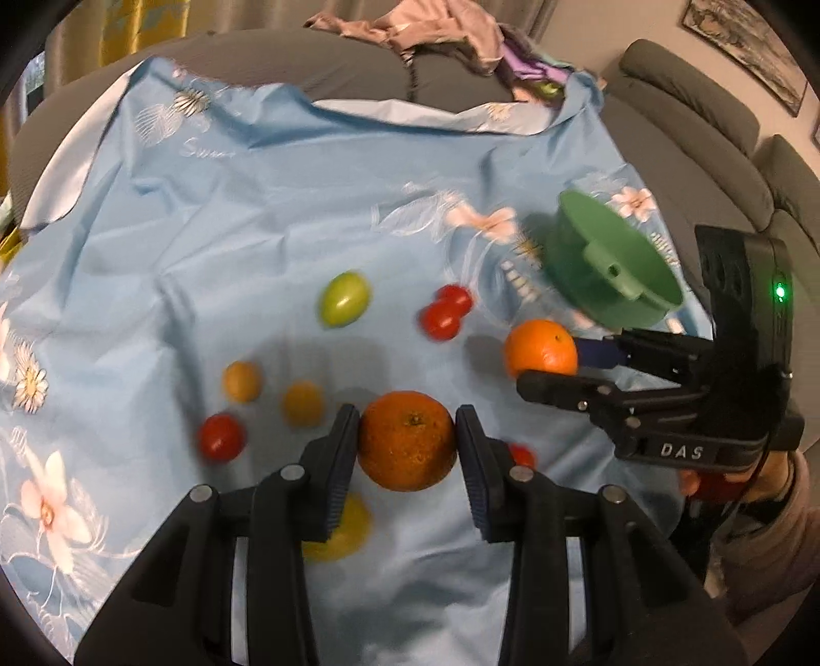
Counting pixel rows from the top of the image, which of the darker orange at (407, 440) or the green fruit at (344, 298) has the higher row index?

the darker orange

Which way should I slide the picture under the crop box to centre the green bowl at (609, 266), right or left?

left

